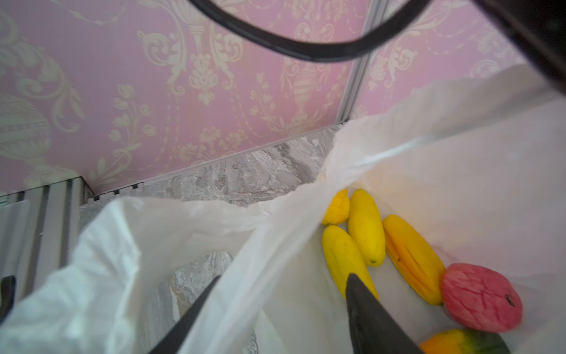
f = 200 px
The gap between the jaw tips and the fruit seen at [366, 228] is about 0.260 m.
